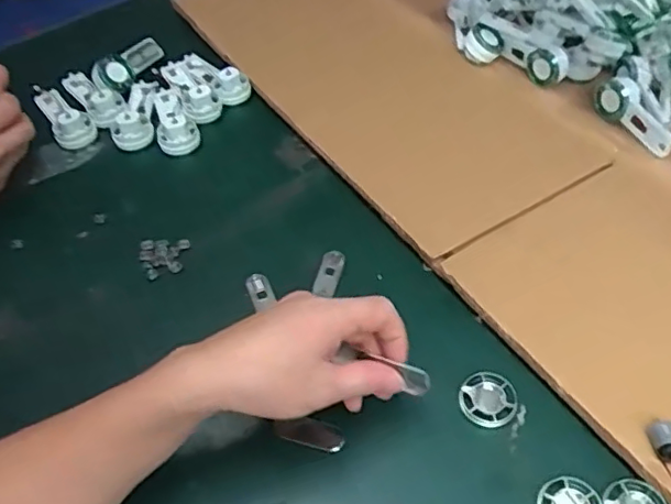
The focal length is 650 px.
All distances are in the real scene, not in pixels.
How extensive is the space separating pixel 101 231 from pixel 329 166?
0.218 metres

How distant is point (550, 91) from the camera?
70.1cm

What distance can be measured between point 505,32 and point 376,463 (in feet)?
1.607

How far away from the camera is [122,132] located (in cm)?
63.3

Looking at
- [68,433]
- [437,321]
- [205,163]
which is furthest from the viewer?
[205,163]

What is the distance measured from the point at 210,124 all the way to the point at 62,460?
38.7cm

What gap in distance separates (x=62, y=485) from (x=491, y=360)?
0.978 ft

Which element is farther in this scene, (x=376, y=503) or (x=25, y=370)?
(x=25, y=370)

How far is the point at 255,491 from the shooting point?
425 mm

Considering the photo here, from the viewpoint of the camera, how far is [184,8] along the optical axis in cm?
77.0

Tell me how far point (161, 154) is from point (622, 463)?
0.480 metres

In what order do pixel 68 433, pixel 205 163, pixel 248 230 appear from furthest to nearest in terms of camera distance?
1. pixel 205 163
2. pixel 248 230
3. pixel 68 433

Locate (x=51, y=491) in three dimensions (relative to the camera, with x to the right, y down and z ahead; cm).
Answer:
(-16.5, 13.9, 37.4)

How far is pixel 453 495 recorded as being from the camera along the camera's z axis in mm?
425

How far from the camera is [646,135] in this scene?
0.603 meters

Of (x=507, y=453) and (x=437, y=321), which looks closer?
(x=507, y=453)

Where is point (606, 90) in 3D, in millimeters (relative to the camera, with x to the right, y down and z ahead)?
(266, -158, 633)

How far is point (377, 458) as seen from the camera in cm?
44.2

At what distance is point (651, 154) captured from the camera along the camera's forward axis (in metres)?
0.603

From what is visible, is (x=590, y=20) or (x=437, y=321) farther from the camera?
(x=590, y=20)

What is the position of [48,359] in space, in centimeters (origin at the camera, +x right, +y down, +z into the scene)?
(-22.9, 8.6, 51.6)

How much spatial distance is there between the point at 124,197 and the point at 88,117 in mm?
115

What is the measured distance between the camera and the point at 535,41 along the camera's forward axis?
27.03 inches
